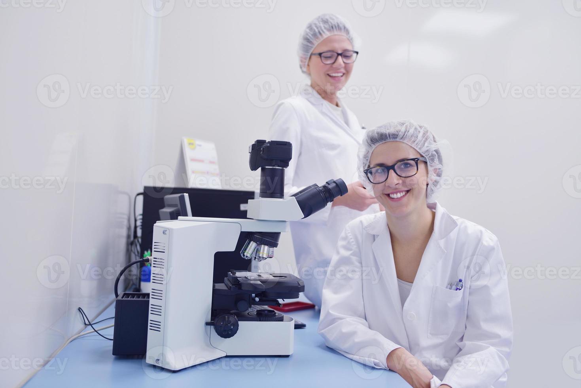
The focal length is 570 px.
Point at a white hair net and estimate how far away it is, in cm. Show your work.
Position in the image: (412, 141)
Edge pixels: (364, 137), (443, 162)
Span in the image = √((443 − 364)² + (162 − 137)²) = 83 px
Real span ≈ 20.6 cm
Depth = focal length × real span ÷ span in the image = 570 × 20.6 ÷ 83 = 141.5 cm
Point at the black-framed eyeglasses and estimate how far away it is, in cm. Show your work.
Position in the image: (397, 168)
Edge pixels: (366, 176), (427, 162)
Span in the image = √((427 − 366)² + (176 − 162)²) = 63 px
Real span ≈ 15.5 cm
Depth = focal length × real span ÷ span in the image = 570 × 15.5 ÷ 63 = 140.2 cm
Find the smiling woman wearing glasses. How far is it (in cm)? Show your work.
Position in the image: (323, 143)
Edge pixels: (318, 304), (328, 13)
Span in the image = √((328 − 318)² + (304 − 13)²) = 291 px
Real span ≈ 89.6 cm
Depth = focal length × real span ÷ span in the image = 570 × 89.6 ÷ 291 = 175.5 cm
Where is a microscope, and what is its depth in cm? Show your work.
Position in the image: (231, 302)
Edge pixels: (167, 368), (290, 143)
Span in the image = √((290 − 167)² + (368 − 143)²) = 256 px
Real span ≈ 53.3 cm
Depth = focal length × real span ÷ span in the image = 570 × 53.3 ÷ 256 = 118.7 cm
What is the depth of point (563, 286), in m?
2.321
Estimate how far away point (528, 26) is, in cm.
244.1
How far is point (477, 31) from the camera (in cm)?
254.8
